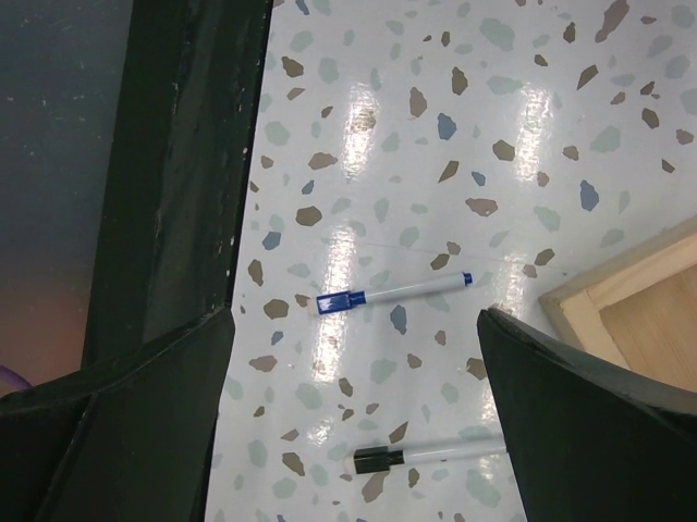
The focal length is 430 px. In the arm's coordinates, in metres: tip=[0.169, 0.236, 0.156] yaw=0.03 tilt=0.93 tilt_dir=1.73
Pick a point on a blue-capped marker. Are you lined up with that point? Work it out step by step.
Blue-capped marker: at (340, 301)
Going straight down, the gripper lands at: (391, 303)
Offset right in the image ~ -0.034 m
Offset up in the image ~ 0.001 m
Image right, in the arm's axes = (cos(yaw), sin(yaw)) = (cos(0.03), sin(0.03)) = (1.000, 0.030)
Image up, in the arm's axes = (-sin(yaw), cos(yaw)) = (-0.030, 1.000)
Move = offset right * image right + offset up * image up = -0.034 * (1.000, 0.030) + 0.001 * (-0.030, 1.000) = (-0.034, 0.000) m
Goal = tip + move = (0.169, 0.236) + (-0.034, 0.000) = (0.135, 0.236) m
Length of the move = sqrt((-0.034)**2 + 0.000**2) = 0.034 m
Lined up (within 0.02 m)? 0.034 >= 0.02, so no
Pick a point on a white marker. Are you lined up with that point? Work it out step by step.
White marker: at (368, 459)
Going straight down, the gripper lands at: (391, 303)
Offset right in the image ~ -0.015 m
Offset up in the image ~ -0.105 m
Image right, in the arm's axes = (cos(yaw), sin(yaw)) = (cos(0.03), sin(0.03)) = (1.000, 0.030)
Image up, in the arm's axes = (-sin(yaw), cos(yaw)) = (-0.030, 1.000)
Move = offset right * image right + offset up * image up = -0.015 * (1.000, 0.030) + (-0.105) * (-0.030, 1.000) = (-0.012, -0.105) m
Goal = tip + move = (0.169, 0.236) + (-0.012, -0.105) = (0.157, 0.131) m
Length of the move = sqrt((-0.012)**2 + (-0.105)**2) = 0.106 m
Lined up (within 0.02 m)? 0.106 >= 0.02, so no
